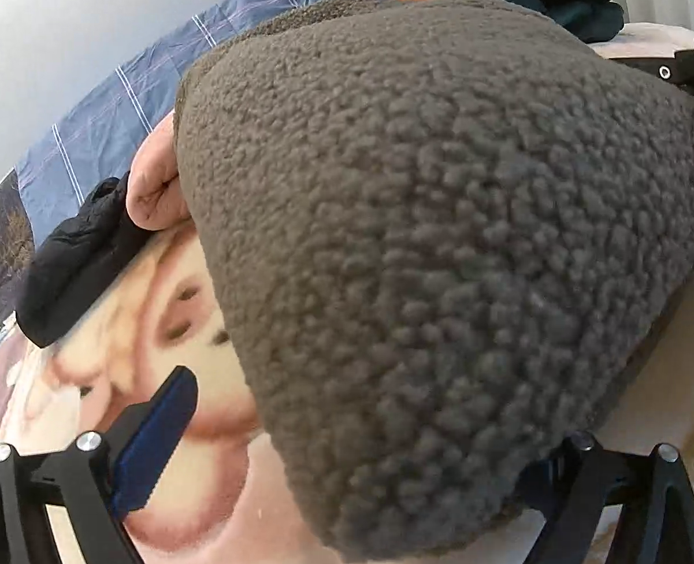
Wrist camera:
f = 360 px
deeper of the spot at pixel column 592, row 469 and the spot at pixel column 140, row 535: spot at pixel column 140, row 535
the spot at pixel column 246, row 515 camera depth (m): 0.128
distance from camera to the spot at pixel column 61, row 390 (m): 0.255
camera-nearest of the spot at pixel column 540, row 489 and the spot at pixel column 199, row 445: spot at pixel column 540, row 489
the spot at pixel column 237, row 438 depth value (m): 0.159
straight-line distance the spot at pixel column 540, row 489 to the spot at pixel column 592, row 469 (m): 0.014
